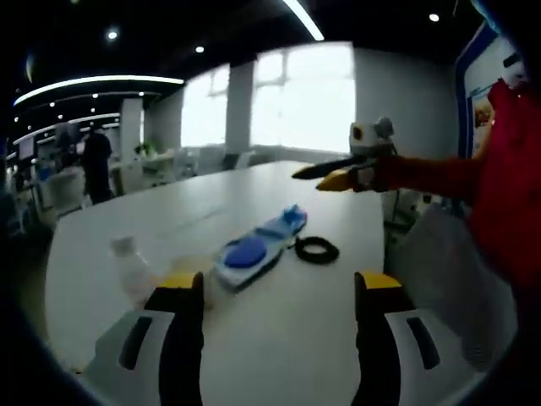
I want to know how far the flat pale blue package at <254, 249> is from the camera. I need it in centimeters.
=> 40.9
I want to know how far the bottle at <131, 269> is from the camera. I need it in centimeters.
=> 13.0
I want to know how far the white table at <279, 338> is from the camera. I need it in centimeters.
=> 20.5
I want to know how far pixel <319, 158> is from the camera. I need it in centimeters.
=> 257.5
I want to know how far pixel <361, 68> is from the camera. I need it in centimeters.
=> 183.2
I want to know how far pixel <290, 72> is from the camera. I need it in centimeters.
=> 240.4
